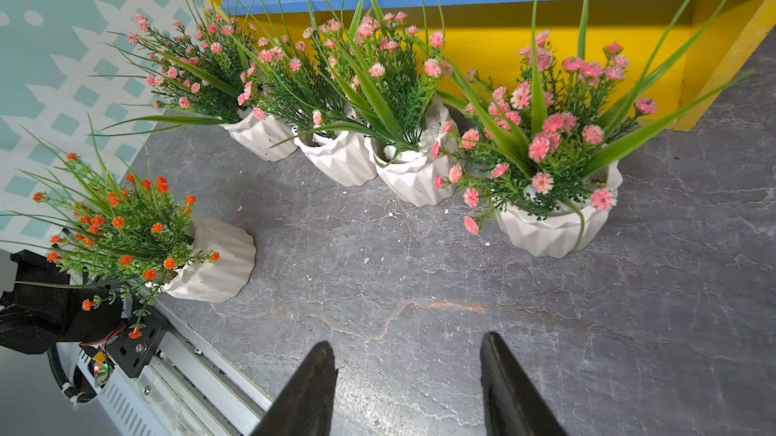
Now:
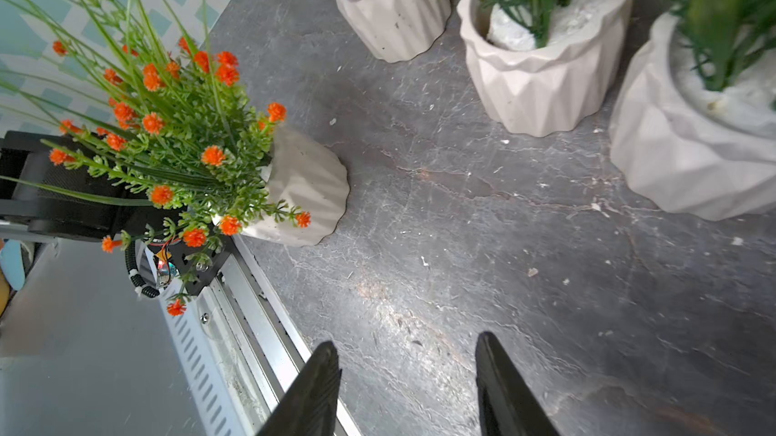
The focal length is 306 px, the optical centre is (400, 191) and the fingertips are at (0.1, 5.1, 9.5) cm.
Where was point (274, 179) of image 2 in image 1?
[196, 247]
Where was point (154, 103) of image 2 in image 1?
[115, 213]
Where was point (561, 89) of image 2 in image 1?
[348, 159]
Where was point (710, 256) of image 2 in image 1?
[438, 222]
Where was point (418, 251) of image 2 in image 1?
[304, 273]
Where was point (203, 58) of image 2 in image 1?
[146, 183]
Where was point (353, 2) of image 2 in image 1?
[239, 133]
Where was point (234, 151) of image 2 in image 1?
[168, 227]
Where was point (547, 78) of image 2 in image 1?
[339, 156]
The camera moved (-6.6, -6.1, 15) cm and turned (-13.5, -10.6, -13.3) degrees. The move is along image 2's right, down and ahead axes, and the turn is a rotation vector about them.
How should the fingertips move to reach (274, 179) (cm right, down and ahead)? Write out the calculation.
In image 1: (196, 247)
Lens distortion: small, but non-square pixels can throw off triangulation
Depth by eye ≈ 21.4 cm
Right of the camera = (x − centre x) × depth / focal length = (274 − 400) × 21.4 / 306 = -8.8 cm
Down from the camera = (y − centre y) × depth / focal length = (179 − 191) × 21.4 / 306 = -0.8 cm
From the fingertips = (right, down, depth) − fingertips = (-8.8, -0.8, 21.4) − (0.1, 5.1, 9.5) = (-8.9, -5.9, 11.9) cm
Between the fingers? no
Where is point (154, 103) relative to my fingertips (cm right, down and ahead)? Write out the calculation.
In image 1: (115, 213)
Lens distortion: small
Without the rotation = (115, 213) rotated by (13.5, 10.6, 13.3) degrees = (209, 89)
Shift in x = 209 − 154 = 55 px
Pixels from centre = 209 − 400 = -191 px
Depth = (focal length × move right − pixels from centre × move ahead) / shift = (306 × (-6.6) − (-191) × 15) / 55 = (-2019.6 − (-2865)) / 55 = 845.4 / 55 = 15.4 cm
Right of the camera ≈ -12.4 cm
Down from the camera ≈ -4.1 cm
From the fingertips = (right, down, depth) − fingertips = (-12.4, -4.1, 15.4) − (0.1, 5.1, 9.5) = (-12.5, -9.2, 5.9) cm
Between the fingers? no
